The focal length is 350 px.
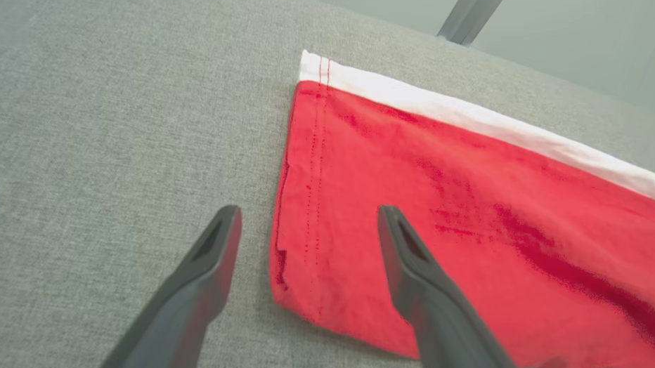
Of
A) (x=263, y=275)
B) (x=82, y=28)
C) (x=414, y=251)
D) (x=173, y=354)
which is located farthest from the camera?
(x=82, y=28)

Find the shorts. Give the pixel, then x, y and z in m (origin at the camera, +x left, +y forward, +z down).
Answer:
[481,237], at (-0.076, 0.173, 0.026)

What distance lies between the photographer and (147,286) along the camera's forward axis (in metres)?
0.129

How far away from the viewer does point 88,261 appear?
0.127 metres

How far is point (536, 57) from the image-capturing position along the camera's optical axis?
27.83 inches

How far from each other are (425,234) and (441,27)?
0.603 m

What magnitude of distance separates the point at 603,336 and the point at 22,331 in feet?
0.790

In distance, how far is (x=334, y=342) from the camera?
0.463 feet

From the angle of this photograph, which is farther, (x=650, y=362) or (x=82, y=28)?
(x=82, y=28)

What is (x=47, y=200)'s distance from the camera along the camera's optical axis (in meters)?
0.136

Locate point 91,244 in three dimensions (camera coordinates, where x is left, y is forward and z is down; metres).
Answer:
(0.097, 0.131, 0.025)

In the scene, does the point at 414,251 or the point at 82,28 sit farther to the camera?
the point at 82,28

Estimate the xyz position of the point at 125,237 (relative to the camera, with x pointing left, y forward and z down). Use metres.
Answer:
(0.086, 0.137, 0.023)

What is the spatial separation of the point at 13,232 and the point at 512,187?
0.237 m

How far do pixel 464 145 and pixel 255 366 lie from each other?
0.164 metres

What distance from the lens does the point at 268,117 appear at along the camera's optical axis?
201 millimetres

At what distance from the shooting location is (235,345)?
0.129 metres

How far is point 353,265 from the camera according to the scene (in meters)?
0.144
